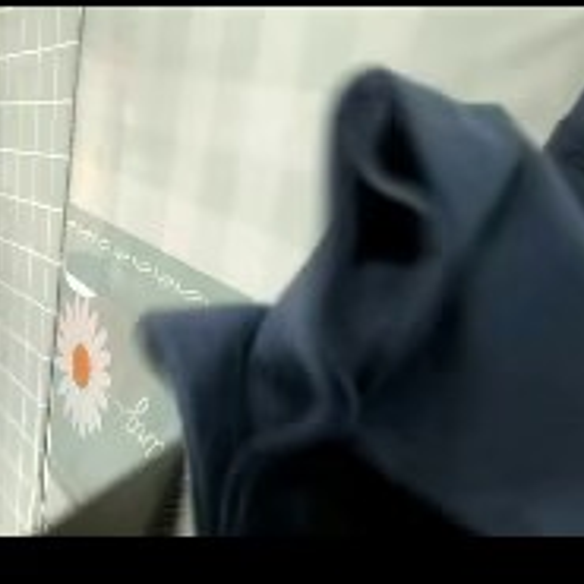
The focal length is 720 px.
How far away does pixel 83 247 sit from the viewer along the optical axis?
61.0 cm

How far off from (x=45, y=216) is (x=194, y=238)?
0.926 ft

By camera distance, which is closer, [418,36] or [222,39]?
[418,36]

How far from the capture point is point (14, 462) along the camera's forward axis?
802mm

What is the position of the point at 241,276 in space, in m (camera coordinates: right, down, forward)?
(-0.029, -0.009, 0.418)

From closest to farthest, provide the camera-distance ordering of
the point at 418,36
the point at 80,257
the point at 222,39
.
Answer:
the point at 418,36 → the point at 222,39 → the point at 80,257

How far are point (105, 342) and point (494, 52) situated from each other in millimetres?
398

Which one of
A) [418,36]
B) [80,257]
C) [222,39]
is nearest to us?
[418,36]

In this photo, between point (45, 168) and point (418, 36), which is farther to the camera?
point (45, 168)

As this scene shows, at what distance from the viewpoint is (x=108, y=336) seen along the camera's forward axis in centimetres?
57.5

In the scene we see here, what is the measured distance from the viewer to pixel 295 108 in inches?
14.75

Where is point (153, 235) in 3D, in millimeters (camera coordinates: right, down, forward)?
(-98, -40, 506)

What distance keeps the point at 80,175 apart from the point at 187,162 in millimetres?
184

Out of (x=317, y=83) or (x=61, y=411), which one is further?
(x=61, y=411)

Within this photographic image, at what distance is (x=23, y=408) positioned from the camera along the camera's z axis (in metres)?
0.766

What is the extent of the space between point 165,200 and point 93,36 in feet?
0.594

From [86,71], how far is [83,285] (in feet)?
0.583

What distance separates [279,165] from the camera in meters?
0.386

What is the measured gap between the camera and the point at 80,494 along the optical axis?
644 millimetres

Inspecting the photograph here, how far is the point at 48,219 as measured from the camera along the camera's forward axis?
2.214 ft

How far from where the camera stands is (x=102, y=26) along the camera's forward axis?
22.00 inches

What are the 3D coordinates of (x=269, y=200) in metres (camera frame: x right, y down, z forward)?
(-0.012, -0.050, 0.394)

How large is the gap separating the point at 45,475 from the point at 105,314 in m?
0.242
